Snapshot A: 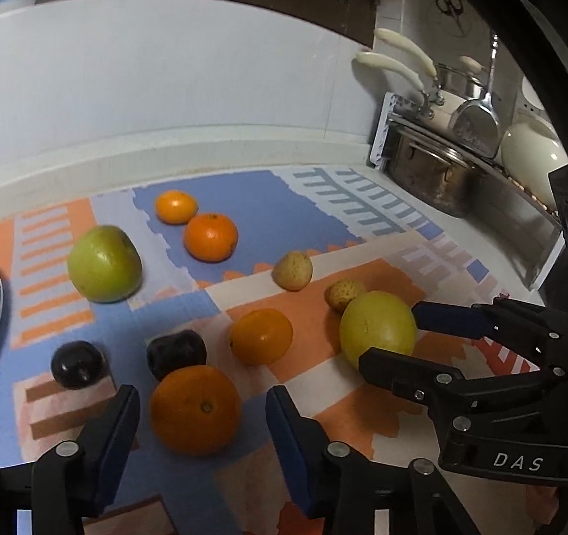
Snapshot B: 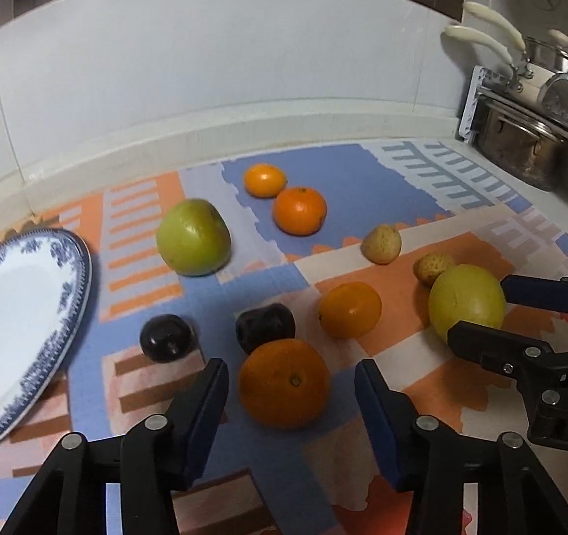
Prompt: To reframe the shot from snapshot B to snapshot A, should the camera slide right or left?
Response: Right.

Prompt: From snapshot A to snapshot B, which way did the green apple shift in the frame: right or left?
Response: Right.

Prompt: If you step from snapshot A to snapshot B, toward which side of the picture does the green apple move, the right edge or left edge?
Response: Right edge.

